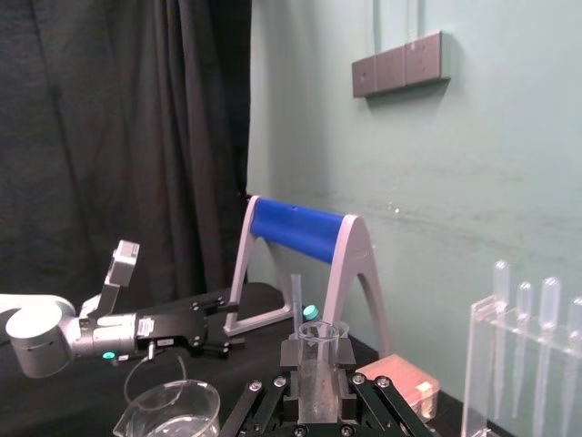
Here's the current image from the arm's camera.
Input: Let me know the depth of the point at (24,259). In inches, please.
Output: 45.2 in
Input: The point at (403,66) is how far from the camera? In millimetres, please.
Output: 764 mm
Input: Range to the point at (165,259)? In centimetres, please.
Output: 125.6 cm
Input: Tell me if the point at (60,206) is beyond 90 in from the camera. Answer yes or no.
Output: no
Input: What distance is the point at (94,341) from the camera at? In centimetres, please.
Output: 47.0 cm
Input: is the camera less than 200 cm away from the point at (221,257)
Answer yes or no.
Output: yes
